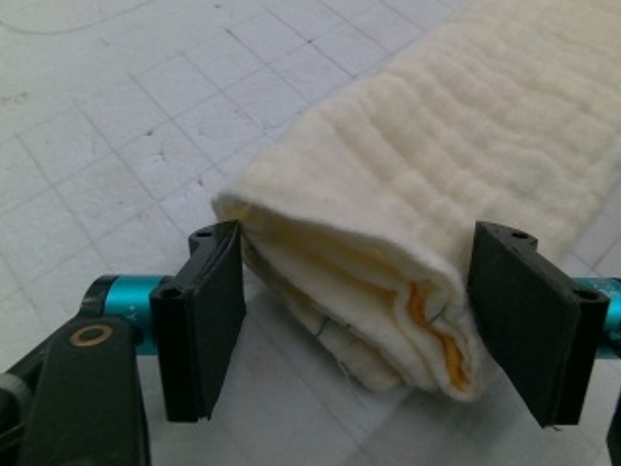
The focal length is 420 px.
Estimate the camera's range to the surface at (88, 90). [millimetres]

141

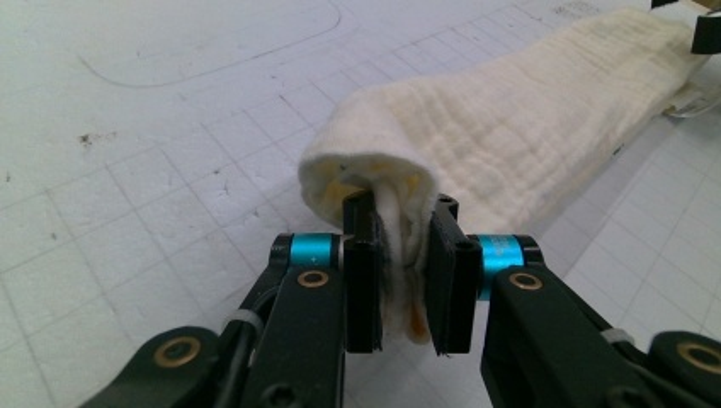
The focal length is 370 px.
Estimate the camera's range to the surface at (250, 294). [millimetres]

74

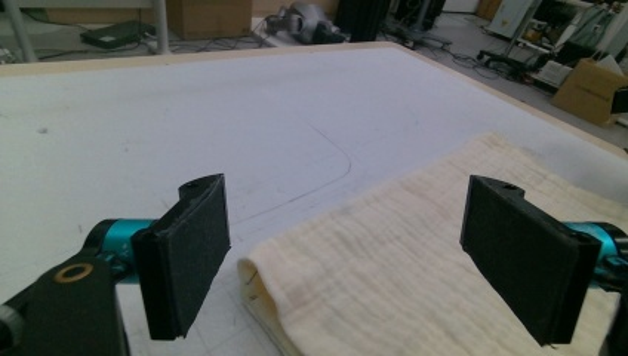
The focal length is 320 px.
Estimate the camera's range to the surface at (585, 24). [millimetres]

2949

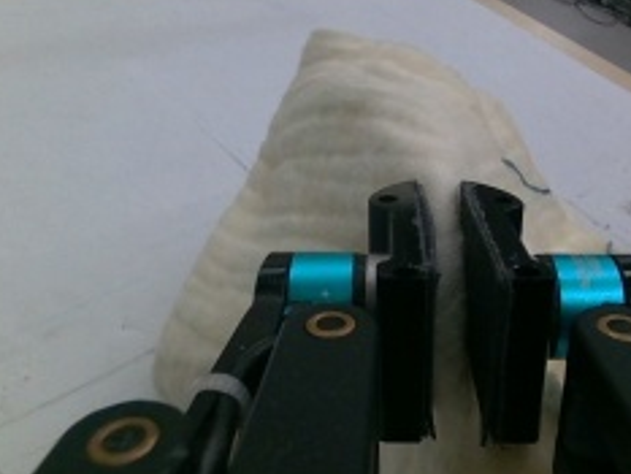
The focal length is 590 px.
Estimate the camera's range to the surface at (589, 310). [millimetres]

69

